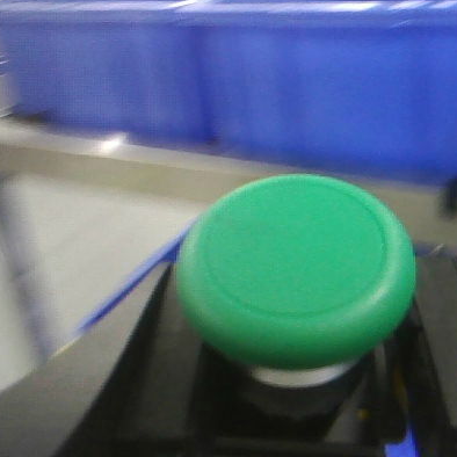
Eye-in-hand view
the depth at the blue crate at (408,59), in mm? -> 520
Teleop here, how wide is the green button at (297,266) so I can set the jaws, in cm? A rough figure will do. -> 4
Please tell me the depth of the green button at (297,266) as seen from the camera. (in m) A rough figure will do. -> 0.09
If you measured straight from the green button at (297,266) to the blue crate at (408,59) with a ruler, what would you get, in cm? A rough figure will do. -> 46
